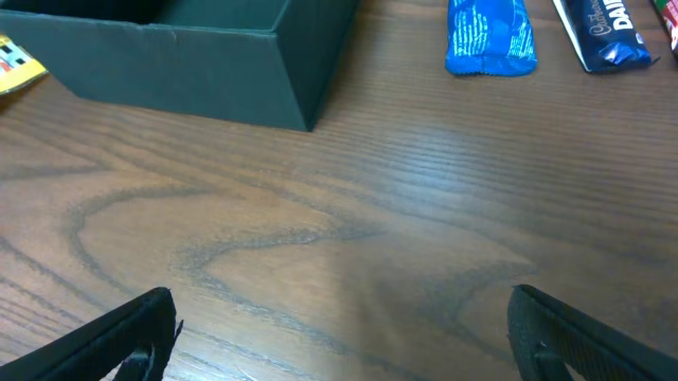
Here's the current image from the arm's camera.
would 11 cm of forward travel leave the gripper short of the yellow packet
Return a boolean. true
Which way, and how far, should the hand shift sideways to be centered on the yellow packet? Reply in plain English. For the yellow packet: 27.3 cm left.
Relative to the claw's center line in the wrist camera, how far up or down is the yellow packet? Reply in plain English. A correction of 4.3 cm up.
